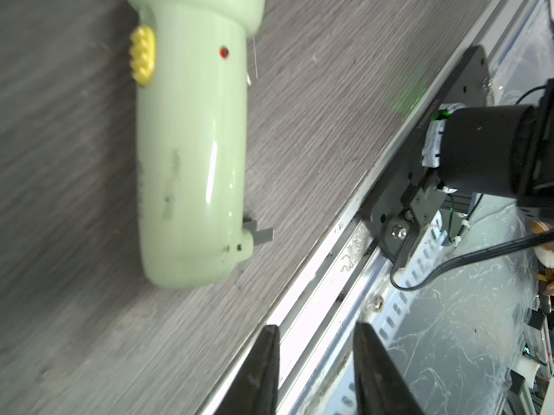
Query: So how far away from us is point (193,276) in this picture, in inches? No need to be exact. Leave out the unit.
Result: 4
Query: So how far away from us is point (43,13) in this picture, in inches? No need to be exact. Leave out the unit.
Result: 4
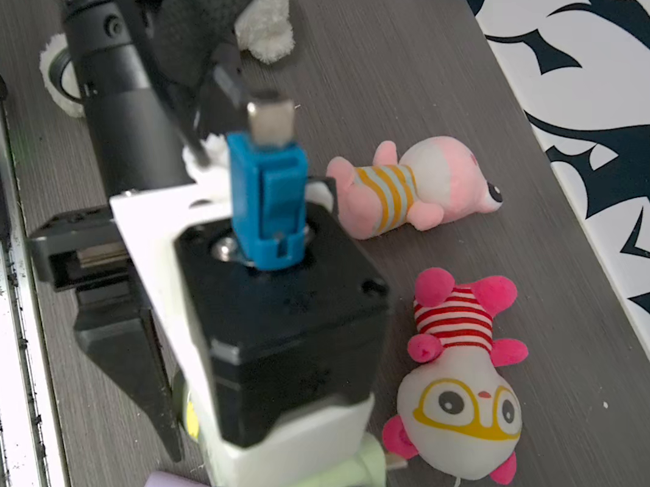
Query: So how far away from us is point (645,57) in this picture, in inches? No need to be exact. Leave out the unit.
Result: 22
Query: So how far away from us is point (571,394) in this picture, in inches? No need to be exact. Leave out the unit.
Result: 20
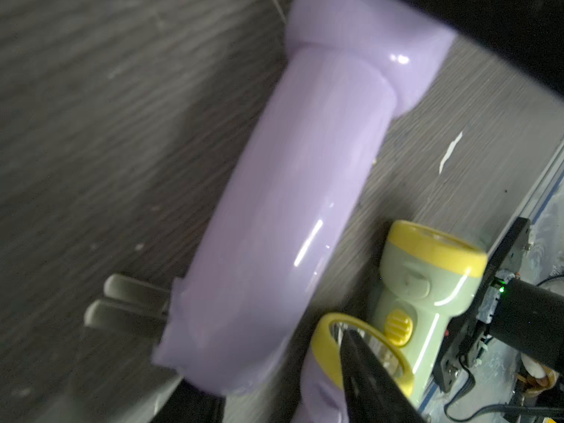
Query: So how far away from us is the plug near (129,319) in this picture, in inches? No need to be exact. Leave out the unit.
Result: 3
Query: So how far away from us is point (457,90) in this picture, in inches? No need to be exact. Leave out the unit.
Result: 6
